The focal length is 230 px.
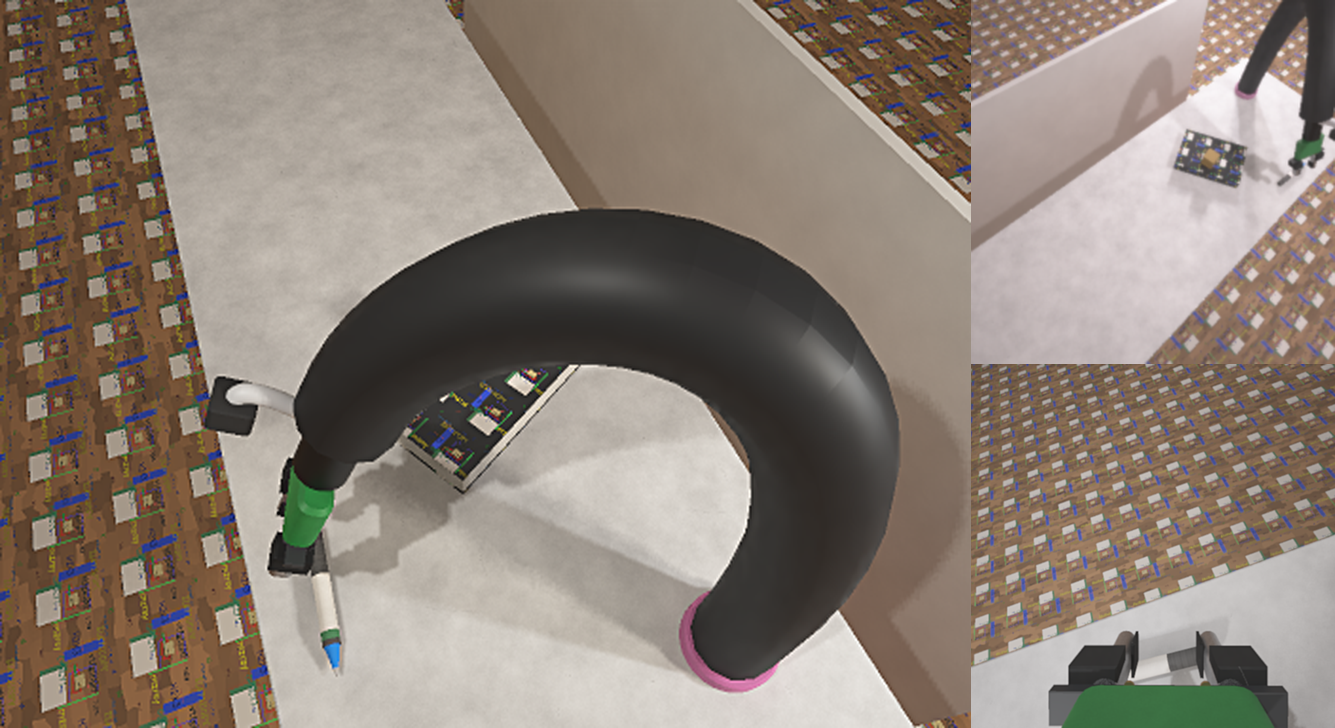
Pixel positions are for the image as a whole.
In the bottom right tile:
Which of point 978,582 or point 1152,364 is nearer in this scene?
point 978,582

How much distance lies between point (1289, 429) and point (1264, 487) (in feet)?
1.338

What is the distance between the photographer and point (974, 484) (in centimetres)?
142.9

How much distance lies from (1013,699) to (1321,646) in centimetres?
33.0

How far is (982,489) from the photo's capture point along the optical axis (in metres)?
1.399

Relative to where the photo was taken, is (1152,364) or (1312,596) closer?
(1312,596)

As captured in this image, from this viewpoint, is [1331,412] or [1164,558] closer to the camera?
[1164,558]

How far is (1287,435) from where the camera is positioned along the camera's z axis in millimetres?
1158

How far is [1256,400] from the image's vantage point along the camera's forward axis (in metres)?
1.291

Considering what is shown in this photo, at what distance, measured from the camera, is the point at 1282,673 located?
21.6 cm

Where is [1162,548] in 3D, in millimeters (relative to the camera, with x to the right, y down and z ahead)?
(45, 10, 1042)

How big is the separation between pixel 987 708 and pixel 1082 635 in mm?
123

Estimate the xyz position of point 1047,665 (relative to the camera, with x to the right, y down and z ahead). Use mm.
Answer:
(-118, 135, 261)

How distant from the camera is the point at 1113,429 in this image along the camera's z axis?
1.405m

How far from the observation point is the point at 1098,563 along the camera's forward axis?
42.11 inches

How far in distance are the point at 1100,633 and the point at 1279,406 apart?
60.26 inches

